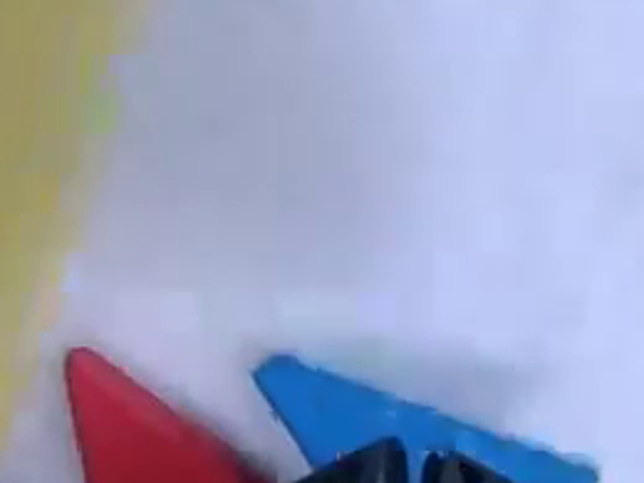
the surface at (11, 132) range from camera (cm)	16.9
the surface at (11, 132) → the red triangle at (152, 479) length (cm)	5.5
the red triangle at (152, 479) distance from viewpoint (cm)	16.8
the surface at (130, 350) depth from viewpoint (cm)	17.7
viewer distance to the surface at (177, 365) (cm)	17.7
